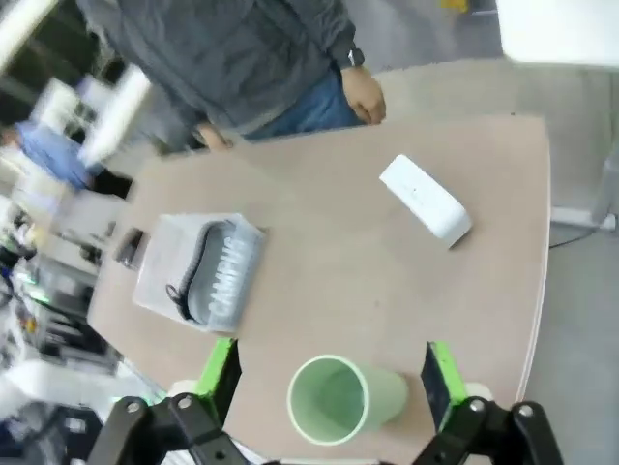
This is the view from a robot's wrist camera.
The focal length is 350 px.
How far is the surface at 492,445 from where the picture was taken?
86 mm
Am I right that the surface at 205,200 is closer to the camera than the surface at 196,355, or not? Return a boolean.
False
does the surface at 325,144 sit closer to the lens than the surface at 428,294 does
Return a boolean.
False
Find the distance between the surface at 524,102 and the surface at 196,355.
1549 mm
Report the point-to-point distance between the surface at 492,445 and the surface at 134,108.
1952 mm
